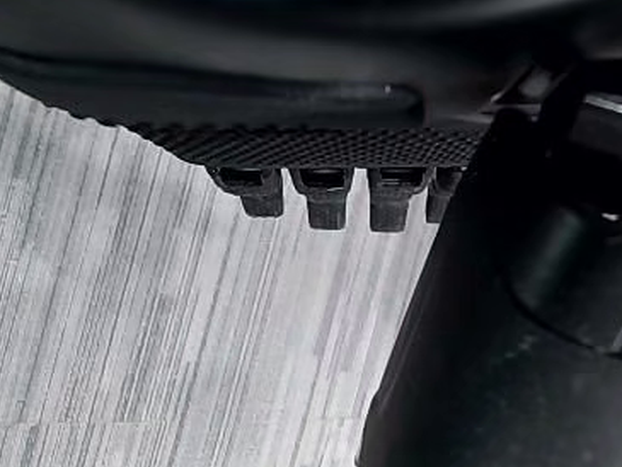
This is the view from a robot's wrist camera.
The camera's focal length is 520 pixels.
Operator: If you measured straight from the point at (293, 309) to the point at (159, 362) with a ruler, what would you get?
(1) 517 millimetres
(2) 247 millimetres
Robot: (2) 247 millimetres
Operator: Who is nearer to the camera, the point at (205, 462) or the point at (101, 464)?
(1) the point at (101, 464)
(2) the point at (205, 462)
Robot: (1) the point at (101, 464)
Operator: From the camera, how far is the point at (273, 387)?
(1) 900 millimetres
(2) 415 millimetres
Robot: (1) 900 millimetres
